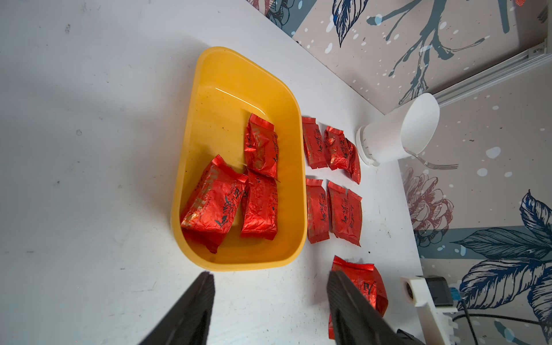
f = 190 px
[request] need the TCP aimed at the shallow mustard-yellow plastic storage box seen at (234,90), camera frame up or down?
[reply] Up
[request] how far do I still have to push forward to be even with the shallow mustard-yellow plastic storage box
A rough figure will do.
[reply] 26 centimetres
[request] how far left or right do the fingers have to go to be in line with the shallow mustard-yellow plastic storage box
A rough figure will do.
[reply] Left by 6 centimetres
